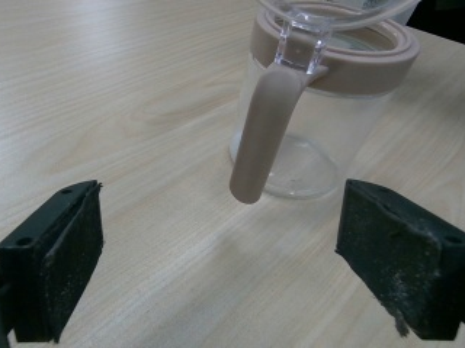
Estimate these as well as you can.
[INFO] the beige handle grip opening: 2 cm
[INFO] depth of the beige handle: 12 cm
